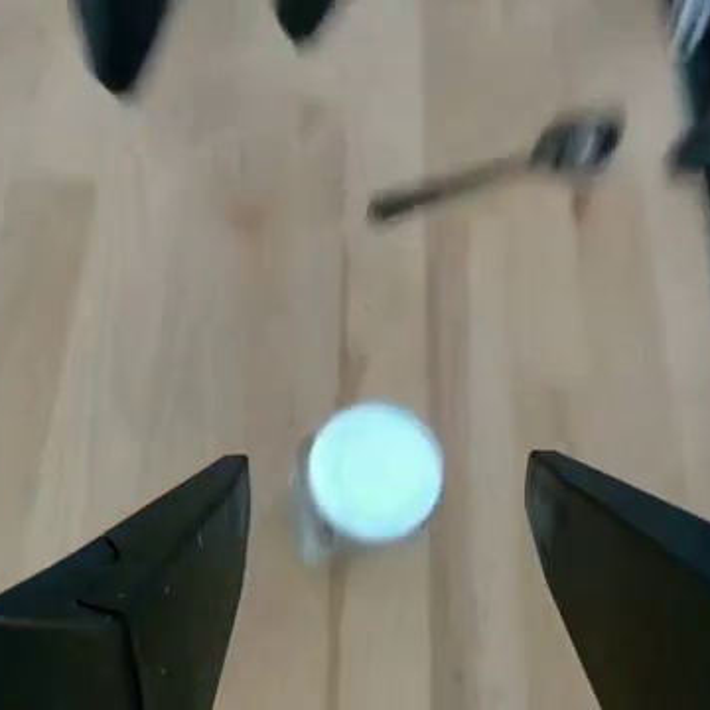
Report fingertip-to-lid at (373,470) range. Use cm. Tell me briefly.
Approximately 10.3 cm.

